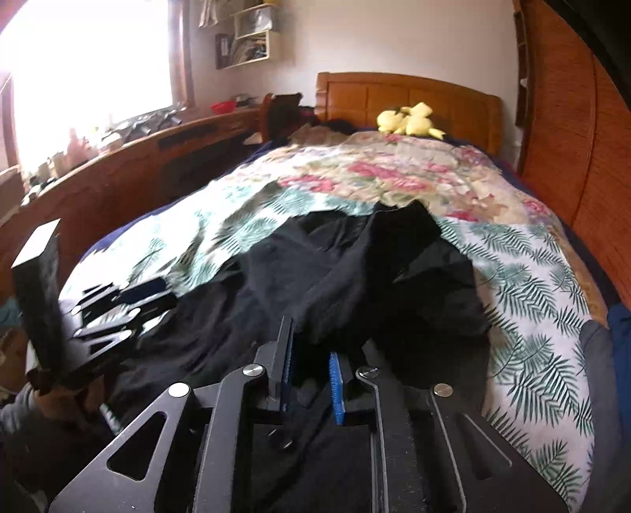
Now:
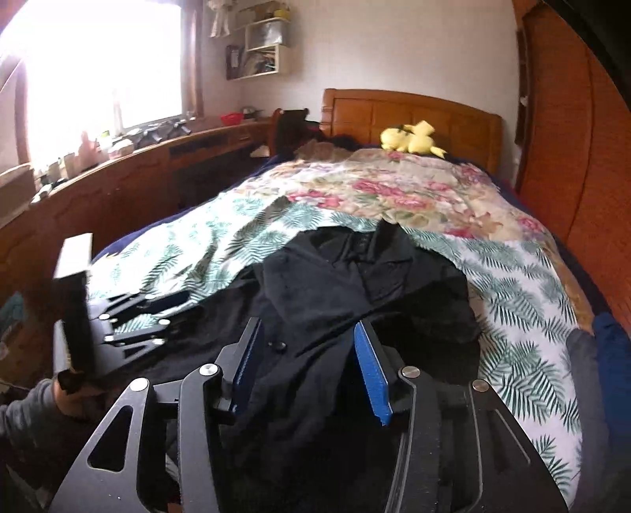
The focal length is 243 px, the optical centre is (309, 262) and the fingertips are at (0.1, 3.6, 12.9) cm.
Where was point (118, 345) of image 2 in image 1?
[85, 341]
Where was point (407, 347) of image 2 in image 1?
[411, 341]
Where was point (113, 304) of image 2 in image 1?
[86, 296]
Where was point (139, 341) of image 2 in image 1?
[105, 335]
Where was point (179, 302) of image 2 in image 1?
[153, 292]
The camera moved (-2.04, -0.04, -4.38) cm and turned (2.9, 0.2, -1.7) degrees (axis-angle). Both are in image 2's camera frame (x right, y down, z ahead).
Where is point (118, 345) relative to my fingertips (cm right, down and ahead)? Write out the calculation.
Same point in image 1: (85, 341)
Lens distortion: too large to triangulate
Depth by eye ~ 15.8 cm
Right of the camera ~ -17.1 cm
Down from the camera ~ 7.5 cm
Offset = (right, down, depth) - fingertips = (-17.1, 7.5, 15.8) - (0.1, 3.6, 12.9) = (-17.2, 3.9, 2.9) cm
Between the fingers? no
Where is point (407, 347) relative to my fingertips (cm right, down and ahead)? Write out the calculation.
Same point in image 1: (411, 341)
Lens distortion: too large to triangulate
Depth by eye ~ 31.6 cm
Right of the camera ~ 14.3 cm
Down from the camera ~ 12.4 cm
Offset = (right, down, depth) - fingertips = (14.3, 12.4, 31.6) - (0.1, 3.6, 12.9) = (14.2, 8.8, 18.7) cm
Between the fingers? no
